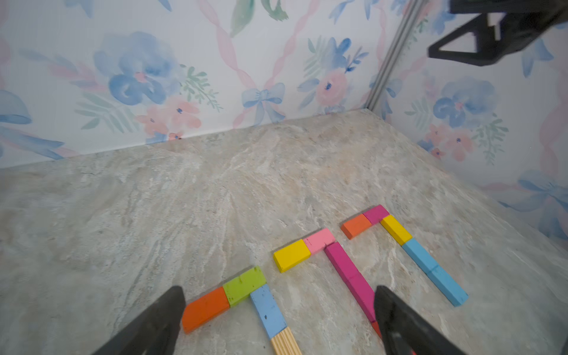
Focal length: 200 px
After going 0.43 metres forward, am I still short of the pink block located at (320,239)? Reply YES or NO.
NO
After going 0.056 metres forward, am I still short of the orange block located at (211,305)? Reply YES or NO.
YES
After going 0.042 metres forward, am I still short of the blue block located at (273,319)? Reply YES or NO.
YES
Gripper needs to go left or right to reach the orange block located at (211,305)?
left
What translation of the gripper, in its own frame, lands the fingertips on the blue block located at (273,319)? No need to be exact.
left 1 centimetre, then down 20 centimetres, then forward 10 centimetres
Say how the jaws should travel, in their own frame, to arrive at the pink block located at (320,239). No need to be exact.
right 8 centimetres, then down 17 centimetres, then forward 22 centimetres
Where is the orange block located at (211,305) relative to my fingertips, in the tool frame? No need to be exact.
left 9 centimetres, then down 18 centimetres, then forward 11 centimetres
